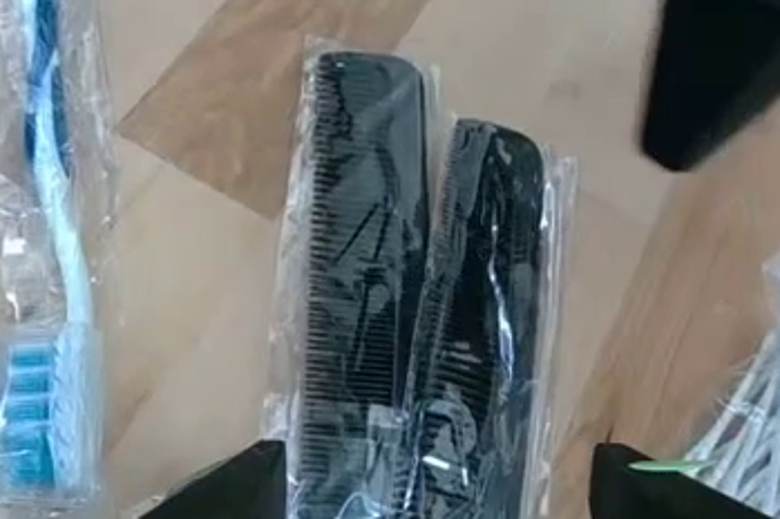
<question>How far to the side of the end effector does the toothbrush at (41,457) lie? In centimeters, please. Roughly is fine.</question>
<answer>8 cm left</answer>
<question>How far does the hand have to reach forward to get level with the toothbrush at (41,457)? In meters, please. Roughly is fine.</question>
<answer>0.03 m</answer>
